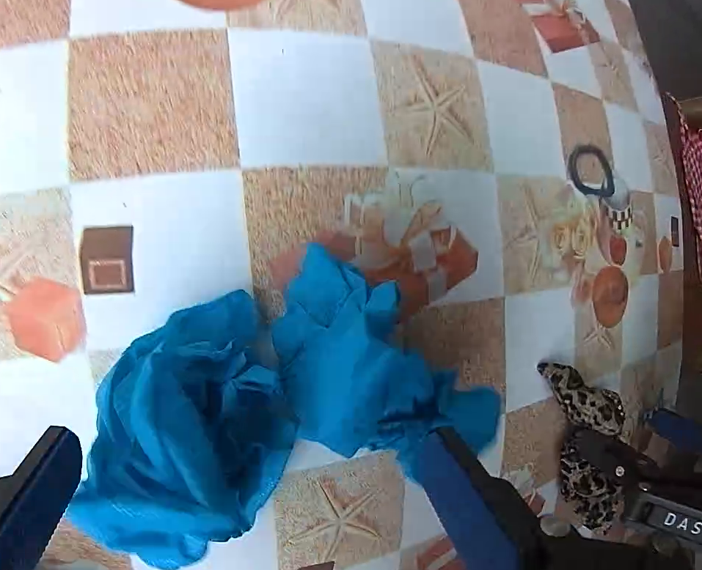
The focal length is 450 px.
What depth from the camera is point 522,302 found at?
26.1 centimetres

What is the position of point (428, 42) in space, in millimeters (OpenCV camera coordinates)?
(50, -135, 226)

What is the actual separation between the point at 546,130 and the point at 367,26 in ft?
0.453

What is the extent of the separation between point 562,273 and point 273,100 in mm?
210

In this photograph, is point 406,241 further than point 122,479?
Yes

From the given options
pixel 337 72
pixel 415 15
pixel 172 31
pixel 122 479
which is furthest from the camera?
pixel 415 15

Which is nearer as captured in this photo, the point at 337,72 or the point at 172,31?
the point at 172,31

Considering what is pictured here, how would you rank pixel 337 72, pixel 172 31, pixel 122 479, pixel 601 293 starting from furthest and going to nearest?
1. pixel 601 293
2. pixel 337 72
3. pixel 172 31
4. pixel 122 479

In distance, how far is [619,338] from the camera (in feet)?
1.050

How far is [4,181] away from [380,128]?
173mm

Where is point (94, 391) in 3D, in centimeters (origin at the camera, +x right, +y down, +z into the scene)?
(-10.3, 4.4, 15.9)

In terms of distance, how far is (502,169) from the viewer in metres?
0.250

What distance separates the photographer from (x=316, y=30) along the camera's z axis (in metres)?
0.196

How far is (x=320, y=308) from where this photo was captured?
0.189 metres

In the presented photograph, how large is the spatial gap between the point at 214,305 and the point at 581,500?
0.282 meters

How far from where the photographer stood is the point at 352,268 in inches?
7.60

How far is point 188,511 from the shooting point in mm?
132

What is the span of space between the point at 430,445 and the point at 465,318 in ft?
0.456

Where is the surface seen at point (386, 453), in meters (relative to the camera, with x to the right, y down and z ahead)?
(0.021, 0.086, 0.221)

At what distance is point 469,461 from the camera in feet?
0.312

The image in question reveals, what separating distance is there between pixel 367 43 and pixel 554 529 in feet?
0.717

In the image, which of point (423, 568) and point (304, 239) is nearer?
point (304, 239)

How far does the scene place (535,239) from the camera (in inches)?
10.41
